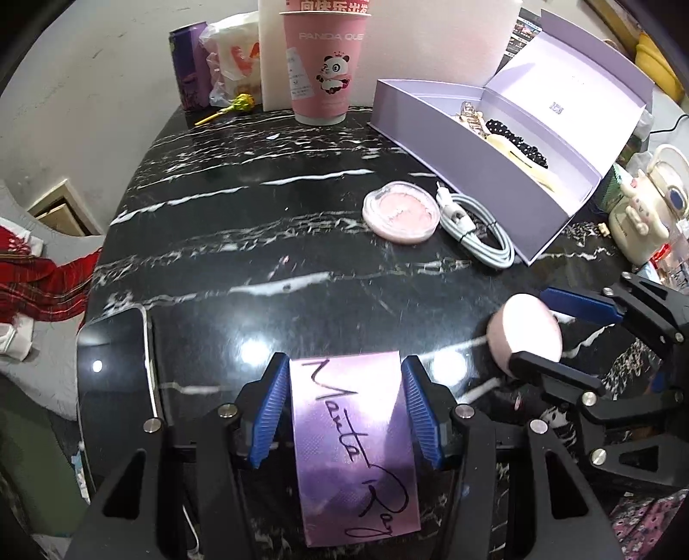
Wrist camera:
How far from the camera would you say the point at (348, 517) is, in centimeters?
7.8 centimeters
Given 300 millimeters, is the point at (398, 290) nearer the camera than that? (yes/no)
yes
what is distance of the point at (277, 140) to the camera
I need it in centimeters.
22.7 centimeters
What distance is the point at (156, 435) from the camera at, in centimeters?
5.7 centimeters
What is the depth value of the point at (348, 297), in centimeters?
14.8 centimeters
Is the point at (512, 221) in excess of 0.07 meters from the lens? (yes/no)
yes
